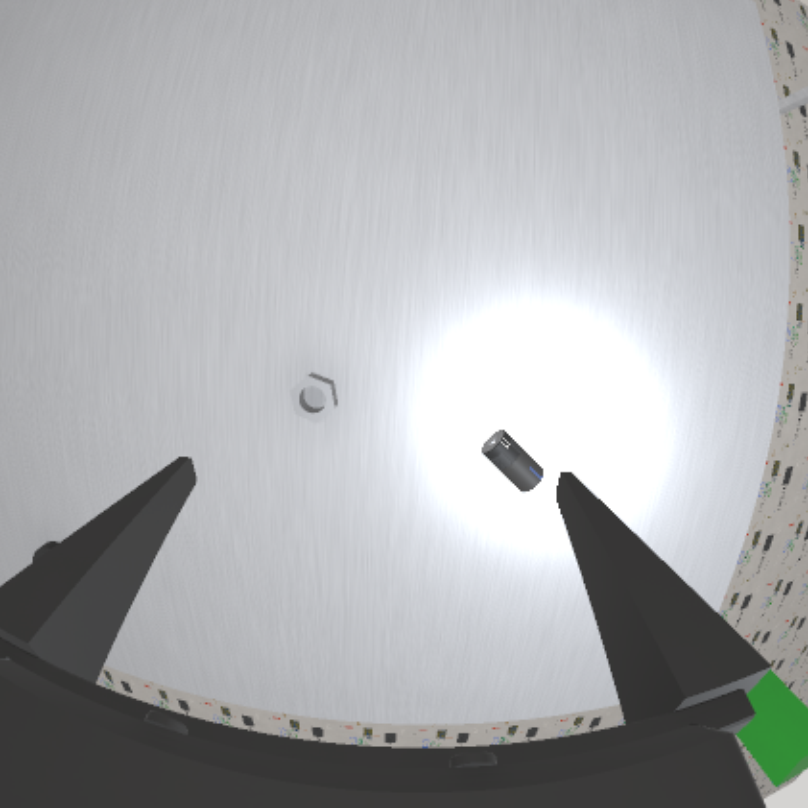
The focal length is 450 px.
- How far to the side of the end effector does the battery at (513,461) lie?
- 8.4 cm right, approximately.
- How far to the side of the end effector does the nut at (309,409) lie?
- 7.3 cm left, approximately.
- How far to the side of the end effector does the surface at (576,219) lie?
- 14.2 cm right, approximately.
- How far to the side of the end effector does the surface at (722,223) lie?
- 30.0 cm right, approximately.
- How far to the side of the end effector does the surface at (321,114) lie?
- 6.7 cm left, approximately.
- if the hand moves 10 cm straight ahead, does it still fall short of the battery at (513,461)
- Yes
